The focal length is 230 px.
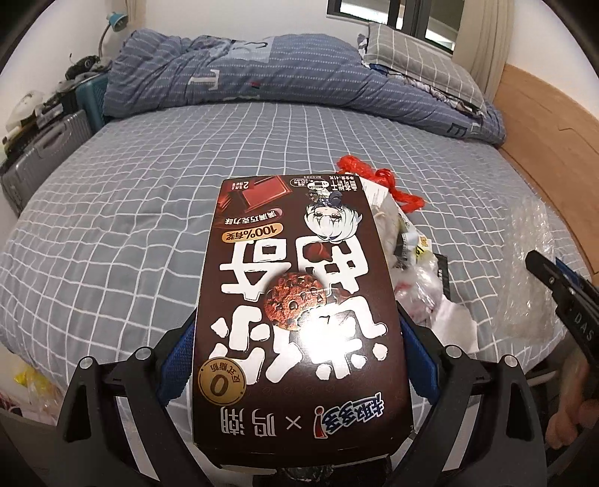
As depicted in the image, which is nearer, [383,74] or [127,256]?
[127,256]

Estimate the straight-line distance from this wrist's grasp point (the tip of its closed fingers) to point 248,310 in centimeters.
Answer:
4.3

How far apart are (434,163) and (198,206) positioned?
24.45 inches

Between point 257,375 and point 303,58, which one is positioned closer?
point 257,375

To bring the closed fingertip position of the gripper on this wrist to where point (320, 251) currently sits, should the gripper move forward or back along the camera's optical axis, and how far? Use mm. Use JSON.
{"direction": "back", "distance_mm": 21}

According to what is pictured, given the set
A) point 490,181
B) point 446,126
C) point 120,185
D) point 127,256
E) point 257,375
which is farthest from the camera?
point 446,126

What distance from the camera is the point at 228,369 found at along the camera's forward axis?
0.08 m

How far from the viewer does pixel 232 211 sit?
12.4 cm

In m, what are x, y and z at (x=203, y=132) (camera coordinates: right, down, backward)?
(-0.255, -0.309, -0.540)

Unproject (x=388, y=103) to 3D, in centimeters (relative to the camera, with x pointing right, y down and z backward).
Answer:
(35.7, -55.6, -72.2)

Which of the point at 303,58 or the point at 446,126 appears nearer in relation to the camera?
the point at 303,58

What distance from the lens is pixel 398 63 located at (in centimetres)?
67.5

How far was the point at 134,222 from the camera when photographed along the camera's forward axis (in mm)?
297

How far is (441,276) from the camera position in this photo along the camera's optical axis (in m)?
0.28

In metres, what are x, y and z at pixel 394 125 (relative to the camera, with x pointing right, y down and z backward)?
(0.378, -0.465, -0.748)

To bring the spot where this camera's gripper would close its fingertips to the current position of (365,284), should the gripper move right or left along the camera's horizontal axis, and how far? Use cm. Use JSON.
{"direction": "right", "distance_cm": 3.1}

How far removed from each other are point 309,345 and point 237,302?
0.04 metres

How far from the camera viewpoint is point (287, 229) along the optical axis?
0.12m

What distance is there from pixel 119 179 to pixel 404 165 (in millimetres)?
668

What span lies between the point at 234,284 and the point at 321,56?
2.966ft

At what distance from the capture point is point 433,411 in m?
0.04

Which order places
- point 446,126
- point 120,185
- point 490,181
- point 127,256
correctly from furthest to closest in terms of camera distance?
point 446,126 → point 490,181 → point 120,185 → point 127,256

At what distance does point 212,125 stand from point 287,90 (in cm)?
32.7

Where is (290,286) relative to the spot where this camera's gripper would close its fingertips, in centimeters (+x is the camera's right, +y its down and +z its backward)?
(-0.3, -1.7, 3.1)

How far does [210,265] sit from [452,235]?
402 mm

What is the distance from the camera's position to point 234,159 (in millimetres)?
439

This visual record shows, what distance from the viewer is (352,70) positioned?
0.66 m
